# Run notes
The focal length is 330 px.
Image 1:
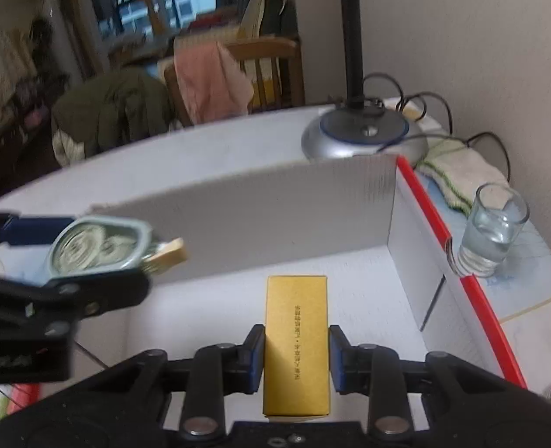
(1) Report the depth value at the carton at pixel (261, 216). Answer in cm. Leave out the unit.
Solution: 27.0
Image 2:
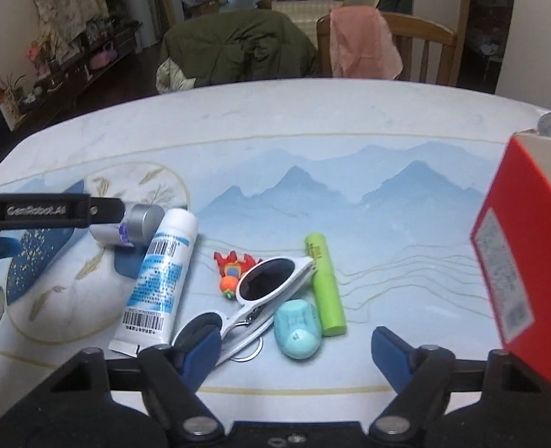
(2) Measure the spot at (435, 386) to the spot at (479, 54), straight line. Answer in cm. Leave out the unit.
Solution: 345.0
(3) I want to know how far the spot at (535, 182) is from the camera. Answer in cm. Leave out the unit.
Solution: 15.0
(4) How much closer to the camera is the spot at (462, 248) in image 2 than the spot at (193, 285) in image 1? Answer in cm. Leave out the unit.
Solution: 6.6
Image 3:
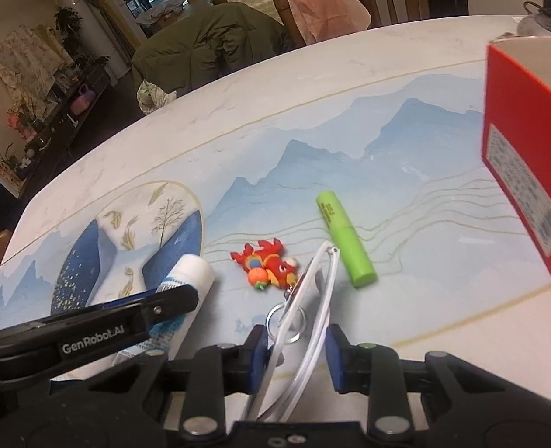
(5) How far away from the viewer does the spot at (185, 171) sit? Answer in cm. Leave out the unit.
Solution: 36.9
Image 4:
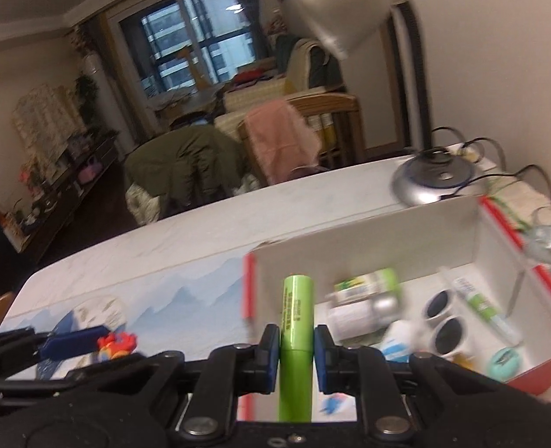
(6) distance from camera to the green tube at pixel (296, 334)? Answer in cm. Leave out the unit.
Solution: 13.6
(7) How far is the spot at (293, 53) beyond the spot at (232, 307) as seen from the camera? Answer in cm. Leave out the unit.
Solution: 174.9
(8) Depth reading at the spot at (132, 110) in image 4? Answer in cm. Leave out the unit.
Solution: 444.1
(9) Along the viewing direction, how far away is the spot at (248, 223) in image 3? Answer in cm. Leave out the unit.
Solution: 28.1
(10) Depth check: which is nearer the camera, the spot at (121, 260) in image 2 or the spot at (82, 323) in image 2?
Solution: spot at (82, 323) in image 2
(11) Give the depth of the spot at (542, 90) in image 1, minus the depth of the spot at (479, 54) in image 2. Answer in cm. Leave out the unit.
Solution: -209.9
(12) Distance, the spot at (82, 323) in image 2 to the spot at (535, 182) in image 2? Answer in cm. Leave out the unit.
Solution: 34.9
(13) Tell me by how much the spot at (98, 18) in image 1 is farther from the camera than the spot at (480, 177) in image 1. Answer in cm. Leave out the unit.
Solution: 316.1
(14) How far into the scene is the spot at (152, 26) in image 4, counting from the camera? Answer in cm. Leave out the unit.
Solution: 393.9
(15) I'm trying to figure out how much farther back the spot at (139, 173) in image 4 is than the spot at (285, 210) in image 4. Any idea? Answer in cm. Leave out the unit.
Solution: 70.9
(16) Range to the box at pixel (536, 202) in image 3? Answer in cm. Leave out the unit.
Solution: 16.1
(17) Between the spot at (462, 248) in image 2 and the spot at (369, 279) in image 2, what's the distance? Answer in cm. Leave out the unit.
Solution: 9.0
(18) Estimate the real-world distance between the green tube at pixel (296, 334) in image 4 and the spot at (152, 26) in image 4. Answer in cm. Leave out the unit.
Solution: 519.0
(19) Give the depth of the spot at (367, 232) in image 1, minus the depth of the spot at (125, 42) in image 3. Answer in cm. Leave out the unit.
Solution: -345.5
